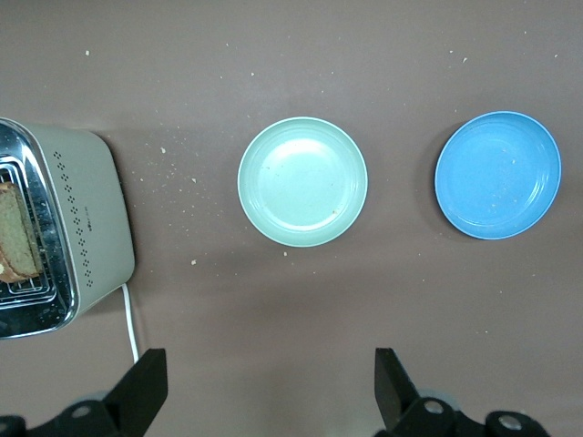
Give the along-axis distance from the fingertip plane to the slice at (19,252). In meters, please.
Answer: Approx. 0.207m.
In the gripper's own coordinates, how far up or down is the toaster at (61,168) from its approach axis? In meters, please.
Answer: It's 0.103m up in the gripper's frame.
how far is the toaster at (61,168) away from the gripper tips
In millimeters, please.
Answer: About 377mm straight-line.
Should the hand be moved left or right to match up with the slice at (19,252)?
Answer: It's left for the slice at (19,252).
